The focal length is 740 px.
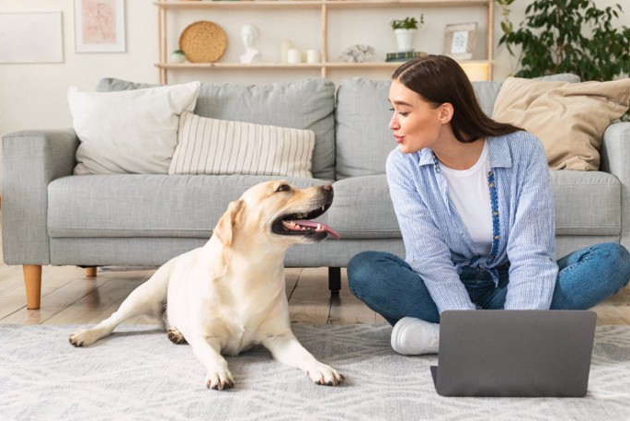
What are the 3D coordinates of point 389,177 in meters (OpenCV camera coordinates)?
(0.21, -0.09, 2.09)

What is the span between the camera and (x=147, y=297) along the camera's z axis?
87.0 inches

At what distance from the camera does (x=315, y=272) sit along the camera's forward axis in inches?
140

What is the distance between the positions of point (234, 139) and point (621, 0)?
3498mm

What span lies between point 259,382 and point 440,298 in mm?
503

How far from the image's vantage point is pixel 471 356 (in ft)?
5.23

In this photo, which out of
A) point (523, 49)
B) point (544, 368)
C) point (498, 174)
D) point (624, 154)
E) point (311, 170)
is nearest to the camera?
point (544, 368)

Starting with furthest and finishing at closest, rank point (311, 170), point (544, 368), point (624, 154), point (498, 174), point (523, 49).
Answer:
point (523, 49) > point (311, 170) > point (624, 154) > point (498, 174) > point (544, 368)

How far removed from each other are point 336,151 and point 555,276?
150 cm

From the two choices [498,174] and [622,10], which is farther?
[622,10]

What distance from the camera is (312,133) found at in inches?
122

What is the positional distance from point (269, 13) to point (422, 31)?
1104 millimetres

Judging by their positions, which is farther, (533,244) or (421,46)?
(421,46)

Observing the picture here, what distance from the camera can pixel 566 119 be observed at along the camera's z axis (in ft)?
9.41

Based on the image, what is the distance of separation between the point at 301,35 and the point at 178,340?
3663 mm

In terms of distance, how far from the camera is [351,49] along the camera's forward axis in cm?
525

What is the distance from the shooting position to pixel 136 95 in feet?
10.1

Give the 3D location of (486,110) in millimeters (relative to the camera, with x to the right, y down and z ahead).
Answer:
(724, -425, 3151)

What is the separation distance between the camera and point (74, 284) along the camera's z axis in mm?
3150

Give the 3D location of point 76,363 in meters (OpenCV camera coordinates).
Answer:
(-0.62, 0.40, 1.94)

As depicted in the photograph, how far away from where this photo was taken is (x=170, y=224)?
8.58 feet

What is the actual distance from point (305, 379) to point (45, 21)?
4.45 metres

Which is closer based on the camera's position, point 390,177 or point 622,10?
point 390,177
